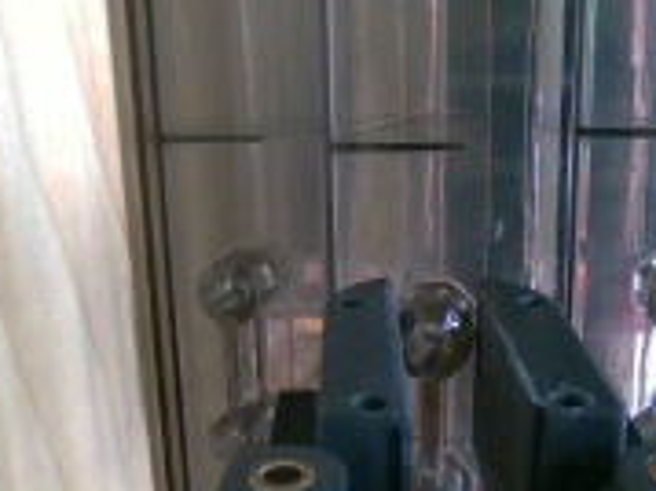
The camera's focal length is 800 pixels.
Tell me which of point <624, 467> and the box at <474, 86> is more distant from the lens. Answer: box at <474, 86>
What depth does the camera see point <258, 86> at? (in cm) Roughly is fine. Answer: 13
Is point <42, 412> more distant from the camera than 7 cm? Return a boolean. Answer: true
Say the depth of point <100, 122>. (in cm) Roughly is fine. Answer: 12
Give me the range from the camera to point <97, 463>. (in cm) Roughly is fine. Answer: 12
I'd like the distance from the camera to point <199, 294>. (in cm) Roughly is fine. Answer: 13
